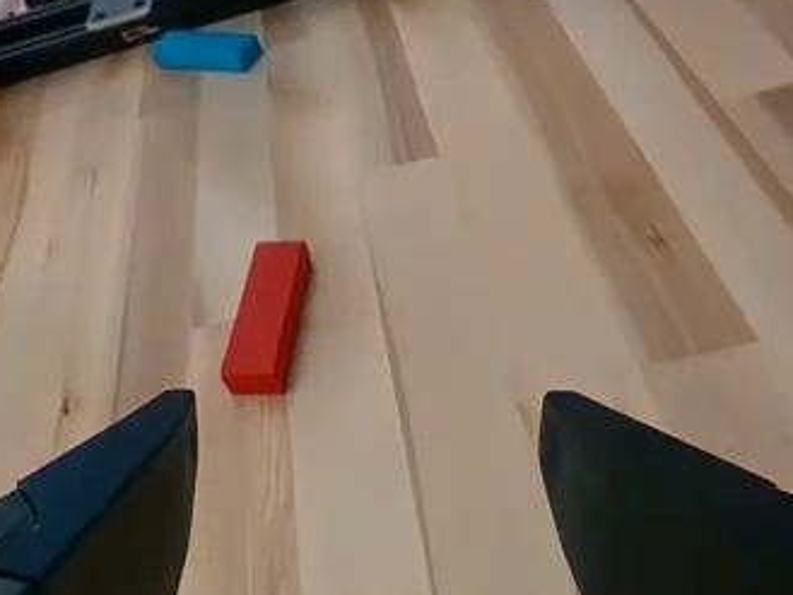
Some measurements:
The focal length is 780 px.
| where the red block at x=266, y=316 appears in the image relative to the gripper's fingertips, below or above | above |
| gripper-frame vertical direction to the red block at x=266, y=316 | down |
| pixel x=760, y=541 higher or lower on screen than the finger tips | lower |
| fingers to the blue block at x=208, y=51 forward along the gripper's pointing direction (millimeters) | 434 |
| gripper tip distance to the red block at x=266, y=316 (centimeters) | 22.3 |
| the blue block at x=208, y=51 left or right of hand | left |
